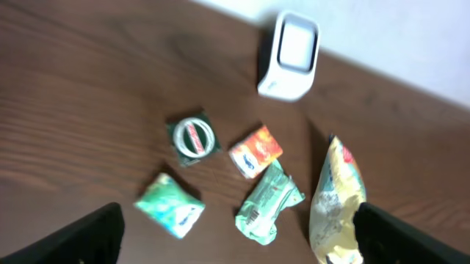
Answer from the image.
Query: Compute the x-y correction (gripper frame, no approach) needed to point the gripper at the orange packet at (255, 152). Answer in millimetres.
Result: Right 29 mm, down 118 mm
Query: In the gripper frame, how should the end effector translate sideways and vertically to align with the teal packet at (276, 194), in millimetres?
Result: Right 60 mm, down 169 mm
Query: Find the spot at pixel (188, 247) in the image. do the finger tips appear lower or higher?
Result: Higher
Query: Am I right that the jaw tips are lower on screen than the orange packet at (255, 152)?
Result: Yes
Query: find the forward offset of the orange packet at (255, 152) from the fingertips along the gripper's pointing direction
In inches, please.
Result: 9.7 in
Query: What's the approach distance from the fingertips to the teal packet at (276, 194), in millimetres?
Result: 210 mm
